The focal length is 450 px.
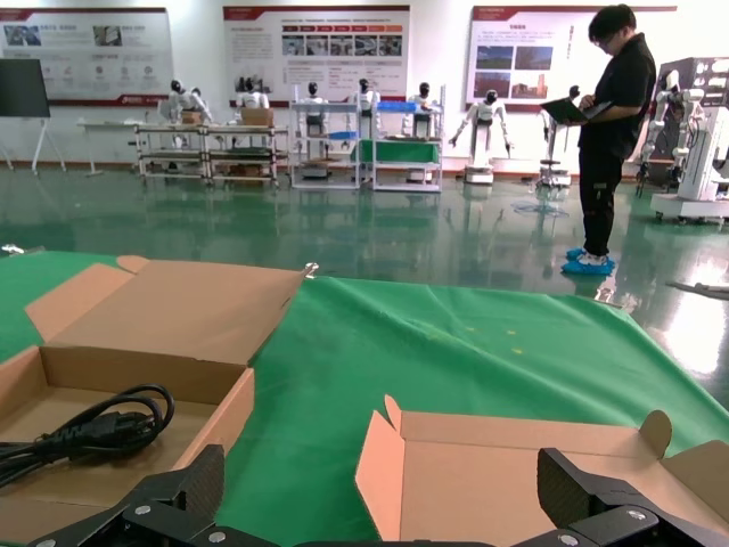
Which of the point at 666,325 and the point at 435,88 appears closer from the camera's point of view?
the point at 666,325

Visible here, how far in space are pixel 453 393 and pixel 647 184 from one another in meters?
5.320

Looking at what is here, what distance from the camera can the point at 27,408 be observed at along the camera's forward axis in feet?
1.483

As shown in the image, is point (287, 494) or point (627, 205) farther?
point (627, 205)

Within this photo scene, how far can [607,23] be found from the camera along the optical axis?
2.139 metres

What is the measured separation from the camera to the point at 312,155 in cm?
511.9

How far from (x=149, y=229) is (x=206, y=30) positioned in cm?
318.6

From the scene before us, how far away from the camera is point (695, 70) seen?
435.4 cm

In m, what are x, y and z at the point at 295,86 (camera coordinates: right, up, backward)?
(-0.872, 2.322, -5.435)

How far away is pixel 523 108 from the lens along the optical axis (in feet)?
16.774

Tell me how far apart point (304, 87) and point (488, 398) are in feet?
18.336

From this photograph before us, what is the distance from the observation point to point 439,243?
10.781 feet

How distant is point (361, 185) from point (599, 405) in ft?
15.312

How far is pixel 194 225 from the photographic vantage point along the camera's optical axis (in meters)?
3.621

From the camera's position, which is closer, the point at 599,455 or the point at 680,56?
the point at 599,455

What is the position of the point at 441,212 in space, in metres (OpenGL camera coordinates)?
(0.681, 0.581, -4.091)

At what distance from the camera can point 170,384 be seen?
0.474m

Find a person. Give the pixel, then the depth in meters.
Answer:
[609,137], 2.312 meters
